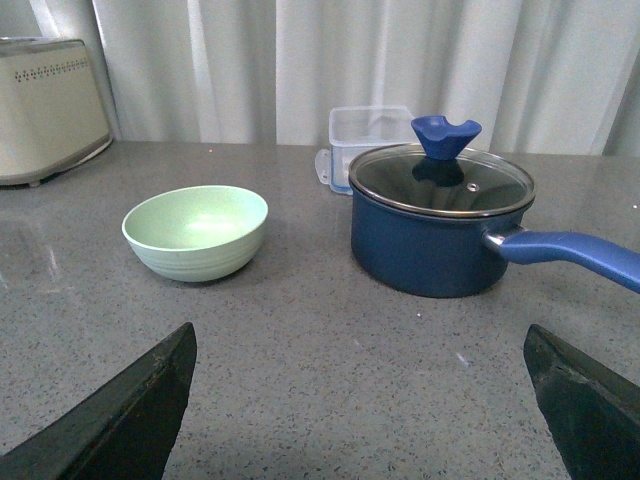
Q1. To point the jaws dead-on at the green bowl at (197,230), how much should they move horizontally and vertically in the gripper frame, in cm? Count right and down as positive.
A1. [-14.1, 13.1]

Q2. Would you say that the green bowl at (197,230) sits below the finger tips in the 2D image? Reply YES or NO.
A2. NO

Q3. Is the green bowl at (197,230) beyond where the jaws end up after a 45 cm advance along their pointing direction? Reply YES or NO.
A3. NO

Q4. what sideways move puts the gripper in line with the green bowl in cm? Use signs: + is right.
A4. -14.1

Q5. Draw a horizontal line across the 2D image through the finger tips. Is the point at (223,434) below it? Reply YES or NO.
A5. YES

